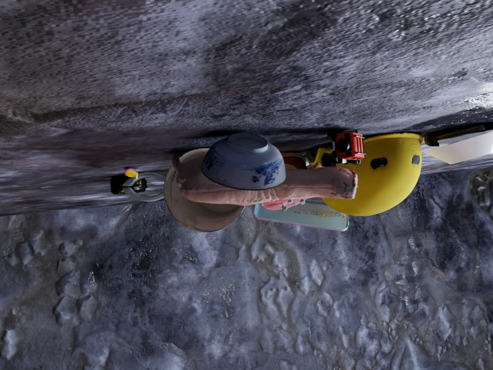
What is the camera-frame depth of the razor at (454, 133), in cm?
95.5
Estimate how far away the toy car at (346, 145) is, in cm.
82.2
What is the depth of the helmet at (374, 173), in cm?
102.1
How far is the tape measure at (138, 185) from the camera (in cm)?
118.3
